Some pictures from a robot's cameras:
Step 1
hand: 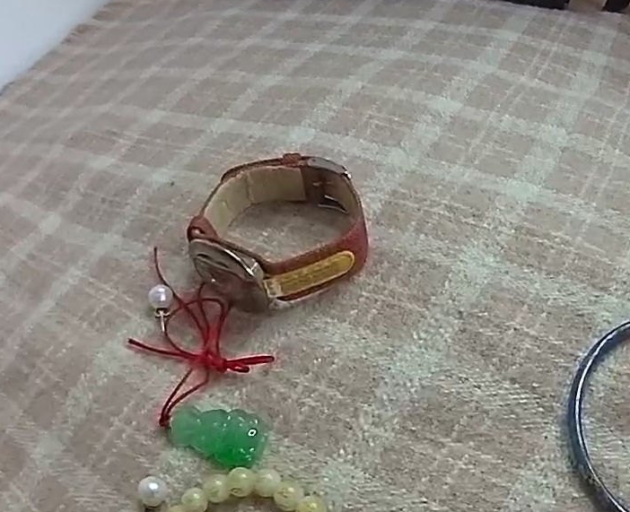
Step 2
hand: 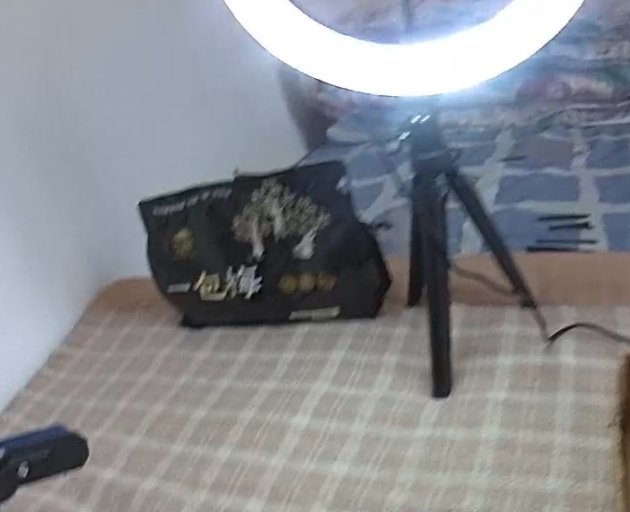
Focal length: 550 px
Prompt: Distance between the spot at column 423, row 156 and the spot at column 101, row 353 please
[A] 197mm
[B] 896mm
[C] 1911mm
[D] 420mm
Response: D

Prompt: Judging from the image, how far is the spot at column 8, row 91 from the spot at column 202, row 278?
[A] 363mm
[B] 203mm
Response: A

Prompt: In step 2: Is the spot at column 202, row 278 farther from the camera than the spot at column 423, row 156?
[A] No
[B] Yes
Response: B

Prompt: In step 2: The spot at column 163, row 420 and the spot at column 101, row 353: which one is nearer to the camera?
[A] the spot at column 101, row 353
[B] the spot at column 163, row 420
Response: B

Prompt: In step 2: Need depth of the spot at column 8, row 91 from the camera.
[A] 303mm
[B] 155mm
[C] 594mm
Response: C

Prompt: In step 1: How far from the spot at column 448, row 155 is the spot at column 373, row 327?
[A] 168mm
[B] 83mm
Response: B

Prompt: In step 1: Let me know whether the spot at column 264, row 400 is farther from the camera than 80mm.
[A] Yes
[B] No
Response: A

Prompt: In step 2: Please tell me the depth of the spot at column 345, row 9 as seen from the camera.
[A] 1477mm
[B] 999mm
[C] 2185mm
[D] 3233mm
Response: A

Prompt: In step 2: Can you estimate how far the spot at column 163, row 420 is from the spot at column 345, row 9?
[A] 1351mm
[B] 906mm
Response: A

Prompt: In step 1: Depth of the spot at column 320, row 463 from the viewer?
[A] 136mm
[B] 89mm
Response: A

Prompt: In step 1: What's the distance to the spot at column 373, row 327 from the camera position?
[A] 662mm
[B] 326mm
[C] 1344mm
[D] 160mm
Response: D

